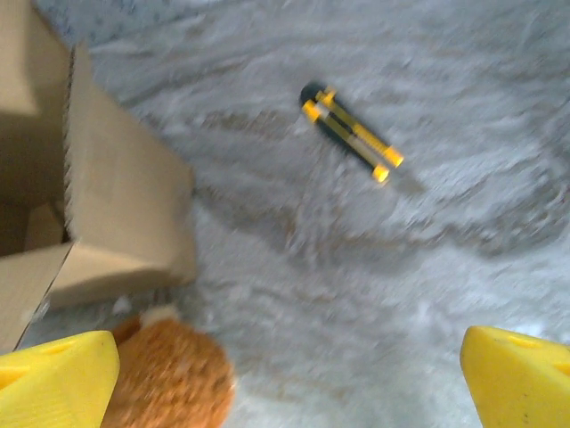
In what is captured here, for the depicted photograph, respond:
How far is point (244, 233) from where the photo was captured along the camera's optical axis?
366mm

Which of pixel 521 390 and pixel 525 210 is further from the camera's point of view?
pixel 525 210

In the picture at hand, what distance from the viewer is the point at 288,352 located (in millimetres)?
312

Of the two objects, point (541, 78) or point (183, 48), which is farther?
point (183, 48)

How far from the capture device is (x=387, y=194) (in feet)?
1.125

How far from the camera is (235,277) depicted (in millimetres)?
350

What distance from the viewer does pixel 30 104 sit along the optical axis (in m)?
0.274

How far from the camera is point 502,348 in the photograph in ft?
0.255

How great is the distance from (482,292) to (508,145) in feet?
0.478

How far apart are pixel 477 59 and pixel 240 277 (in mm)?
344

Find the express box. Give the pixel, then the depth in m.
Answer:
(115, 204), 0.253 m

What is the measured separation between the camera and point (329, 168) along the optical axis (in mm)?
369

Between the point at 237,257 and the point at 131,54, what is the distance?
1.219 feet

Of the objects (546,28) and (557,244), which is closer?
(557,244)

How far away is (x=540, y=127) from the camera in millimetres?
330

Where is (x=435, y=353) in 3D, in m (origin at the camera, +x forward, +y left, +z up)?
(0.285, -0.123, -0.115)

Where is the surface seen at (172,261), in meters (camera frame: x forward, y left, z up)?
(0.318, 0.104, -0.043)

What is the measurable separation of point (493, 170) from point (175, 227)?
0.310 m
